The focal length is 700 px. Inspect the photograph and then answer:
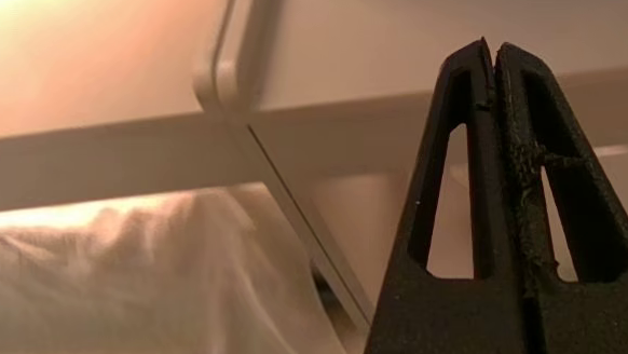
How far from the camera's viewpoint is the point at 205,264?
0.874m

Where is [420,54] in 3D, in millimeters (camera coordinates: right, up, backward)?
(72, 83, -468)

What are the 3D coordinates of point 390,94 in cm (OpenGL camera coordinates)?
(5.0, 5.4, -45.7)

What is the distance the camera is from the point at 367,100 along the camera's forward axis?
1.518 ft

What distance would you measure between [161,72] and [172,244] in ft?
1.238

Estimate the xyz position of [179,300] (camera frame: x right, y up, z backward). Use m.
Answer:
(-0.159, -0.148, -0.919)

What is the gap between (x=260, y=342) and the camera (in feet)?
2.965

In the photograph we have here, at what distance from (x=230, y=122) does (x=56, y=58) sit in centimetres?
17.3

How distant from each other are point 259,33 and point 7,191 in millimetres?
247

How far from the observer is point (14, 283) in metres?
0.978

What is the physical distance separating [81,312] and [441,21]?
2.247ft

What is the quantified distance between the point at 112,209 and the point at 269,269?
19.9 cm

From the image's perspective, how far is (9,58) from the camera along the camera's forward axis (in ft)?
1.963

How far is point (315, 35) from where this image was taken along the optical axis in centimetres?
50.8

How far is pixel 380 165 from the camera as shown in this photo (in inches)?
20.91

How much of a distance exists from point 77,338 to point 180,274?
8.14 inches

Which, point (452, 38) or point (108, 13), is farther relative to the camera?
point (108, 13)

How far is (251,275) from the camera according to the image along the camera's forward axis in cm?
86.1

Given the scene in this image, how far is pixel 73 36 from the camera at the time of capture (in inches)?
23.31
